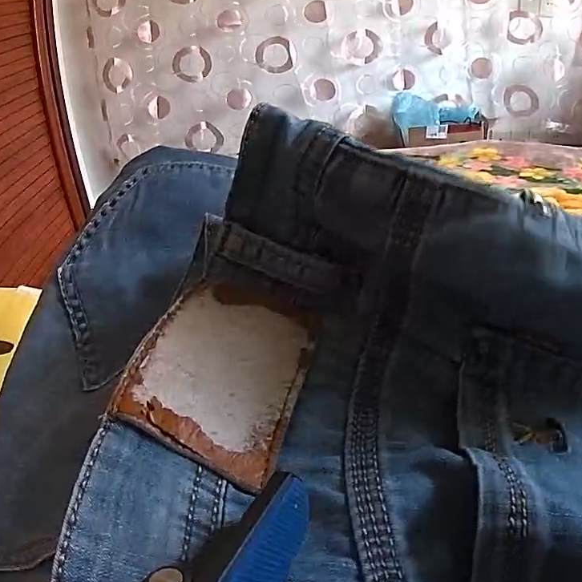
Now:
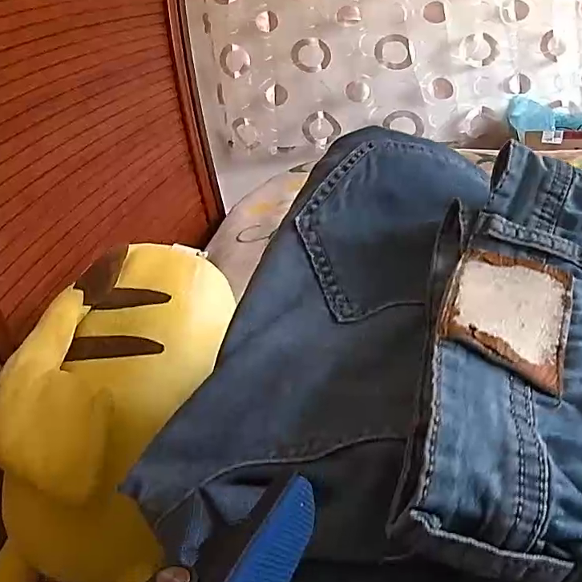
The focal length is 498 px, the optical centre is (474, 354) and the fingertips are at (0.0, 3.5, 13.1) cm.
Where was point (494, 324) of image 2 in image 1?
[188, 395]
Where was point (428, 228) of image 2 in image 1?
[183, 263]
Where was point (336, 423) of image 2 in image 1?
[48, 525]
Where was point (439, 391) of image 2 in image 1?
[80, 501]
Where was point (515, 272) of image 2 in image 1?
[247, 315]
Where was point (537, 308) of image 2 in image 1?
[260, 368]
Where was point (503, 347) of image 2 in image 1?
[188, 431]
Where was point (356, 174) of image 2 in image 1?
[123, 208]
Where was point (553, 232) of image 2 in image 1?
[307, 252]
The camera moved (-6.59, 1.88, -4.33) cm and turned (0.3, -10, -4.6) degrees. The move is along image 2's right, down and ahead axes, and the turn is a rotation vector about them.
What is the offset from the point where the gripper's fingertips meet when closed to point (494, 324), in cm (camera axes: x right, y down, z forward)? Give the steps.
In image 1: (188, 395)
Lens distortion: too large to triangulate
Depth: about 18.0 cm
Right of the camera = (x - centre x) * depth / focal length = (494 - 474) * 18.0 / 498 = 0.7 cm
Down from the camera = (y - centre y) * depth / focal length = (324 - 354) * 18.0 / 498 = -1.1 cm
Offset = (right, down, depth) - fingertips = (0.7, -1.1, 18.0) - (0.0, 3.5, 13.1) = (0.7, -4.6, 4.9) cm
Between the fingers? no
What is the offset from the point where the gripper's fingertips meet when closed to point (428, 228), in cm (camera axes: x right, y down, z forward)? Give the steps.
In image 1: (183, 263)
Lens distortion: too large to triangulate
Depth: about 25.5 cm
Right of the camera: about -2.4 cm
Down from the camera: about -6.6 cm
Offset = (right, down, depth) - fingertips = (-2.4, -6.6, 25.5) - (0.0, 3.5, 13.1) = (-2.4, -10.1, 12.4) cm
Between the fingers? no
